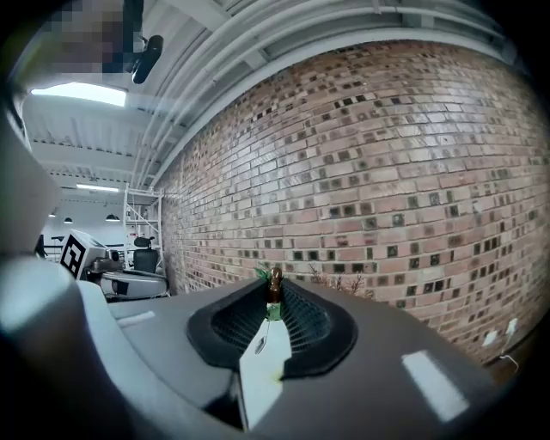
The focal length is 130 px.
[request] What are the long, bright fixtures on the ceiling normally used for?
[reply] Lighting the room
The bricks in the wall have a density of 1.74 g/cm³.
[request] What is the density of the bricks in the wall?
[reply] The bricks have a density of 1.74 g/cm³.
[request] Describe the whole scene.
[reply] A fisheye view shows a dark grey surface with a black, ribbed, hollow object on it, next to a large brick wall. A pale, narrow piece reaches up from the bottom edge towards a small brown and green item. In the background are white shelving, a dark chair, a black-and-white marker and a white ceiling with pipes and bright lights.
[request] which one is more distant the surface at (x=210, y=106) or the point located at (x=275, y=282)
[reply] the surface at (x=210, y=106)
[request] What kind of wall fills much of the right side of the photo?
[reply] It is a brick wall with reddish-tan and darker bricks.
